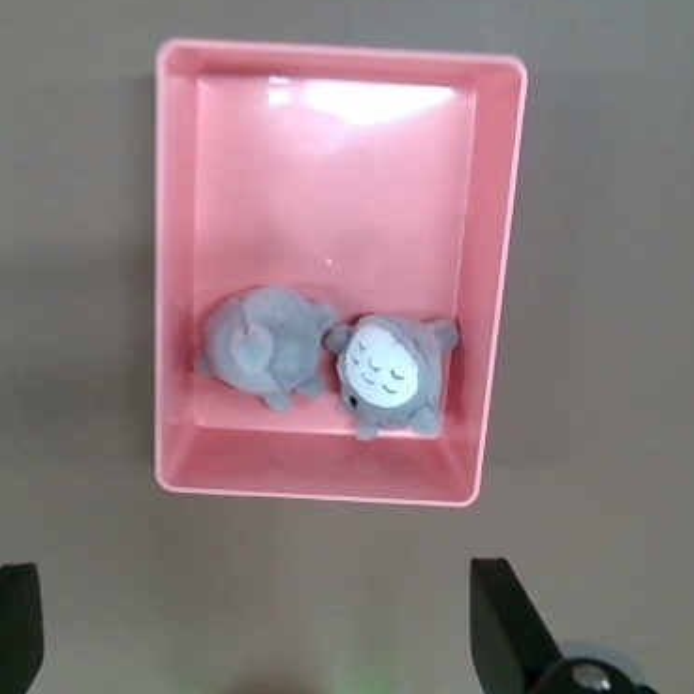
Does the end effector need a leftward or rightward shift to align with the plush toy at (388, 356)?
=> right
How far is the plush toy at (388, 356) in front of your fingers, counting only the gripper's forward direction? (in cm) Just the number.
=> 38.7
